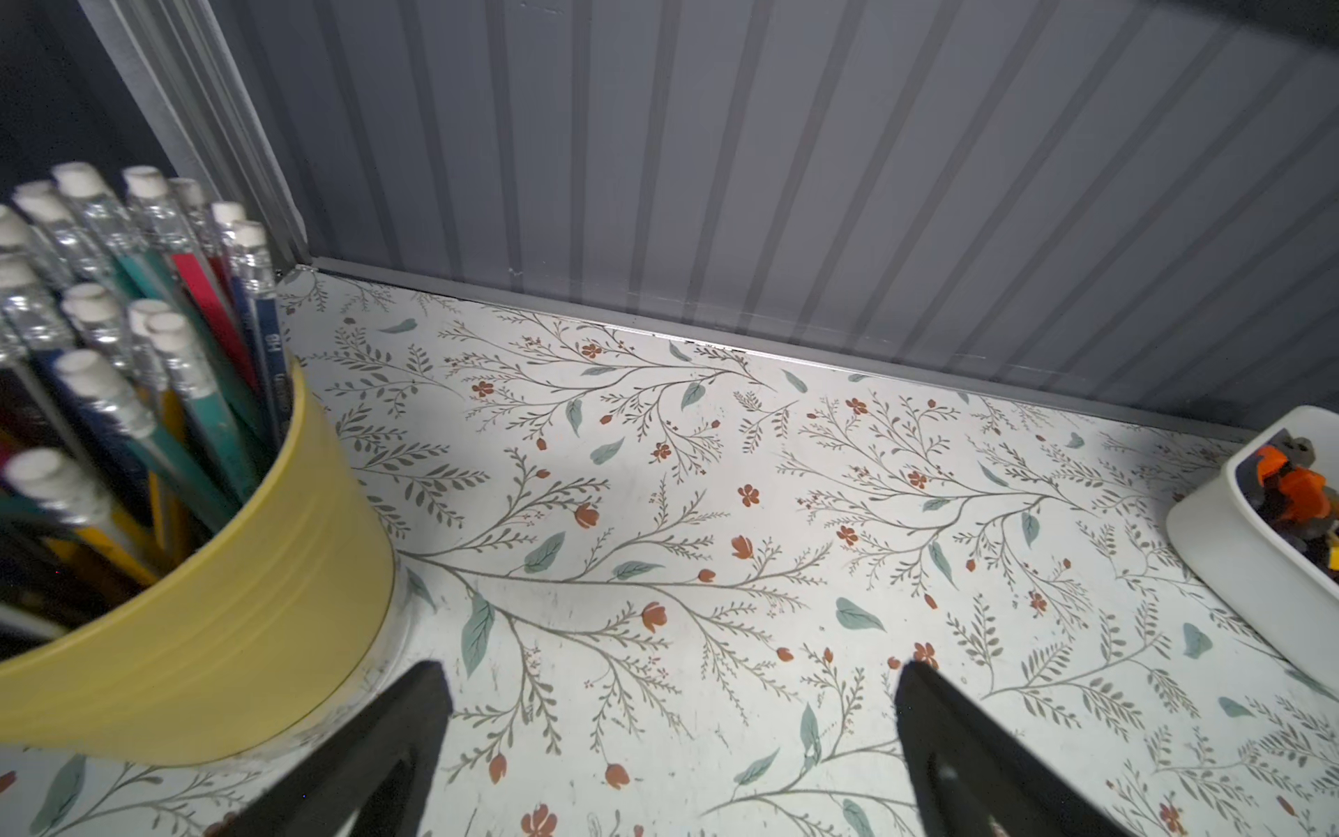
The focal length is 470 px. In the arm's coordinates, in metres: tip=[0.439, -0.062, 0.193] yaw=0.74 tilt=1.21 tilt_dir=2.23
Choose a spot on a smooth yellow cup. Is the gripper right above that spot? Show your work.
Smooth yellow cup: at (183, 678)
Going straight down, the gripper lands at: (599, 792)
Offset right in the picture ~ -0.125 m
Offset up in the picture ~ 0.011 m
Picture right, in the arm's axes = (cos(yaw), sin(yaw)) = (cos(0.74), sin(0.74)) = (0.738, 0.674)
Picture up, in the arm's axes = (-sin(yaw), cos(yaw)) = (-0.674, 0.738)
Move = offset right * picture right + offset up * picture up = -0.125 * (0.738, 0.674) + 0.011 * (-0.674, 0.738) = (-0.100, -0.076) m
Target = tip + move = (0.439, -0.062) + (-0.100, -0.076) = (0.339, -0.138) m
Distance to move = sqrt((-0.100)**2 + (-0.076)**2) = 0.126 m
Lined up (within 0.02 m)? 0.126 >= 0.02, so no
